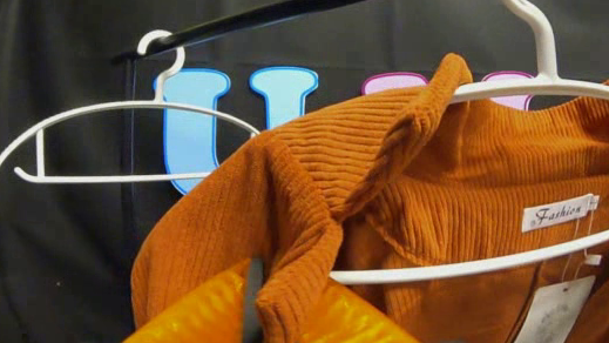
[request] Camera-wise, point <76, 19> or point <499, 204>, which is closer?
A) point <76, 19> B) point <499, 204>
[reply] B
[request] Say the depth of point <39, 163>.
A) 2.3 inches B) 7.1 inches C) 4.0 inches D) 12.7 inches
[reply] D
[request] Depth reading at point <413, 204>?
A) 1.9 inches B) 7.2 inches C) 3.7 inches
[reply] B
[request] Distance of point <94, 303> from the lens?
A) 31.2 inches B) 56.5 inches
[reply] A
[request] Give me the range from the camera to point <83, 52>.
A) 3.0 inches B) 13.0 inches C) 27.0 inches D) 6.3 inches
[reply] C
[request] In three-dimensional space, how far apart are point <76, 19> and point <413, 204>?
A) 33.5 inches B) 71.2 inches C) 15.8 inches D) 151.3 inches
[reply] A
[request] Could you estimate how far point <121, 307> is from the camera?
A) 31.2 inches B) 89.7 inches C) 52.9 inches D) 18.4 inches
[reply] A
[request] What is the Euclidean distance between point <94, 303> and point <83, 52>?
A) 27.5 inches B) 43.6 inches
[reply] A
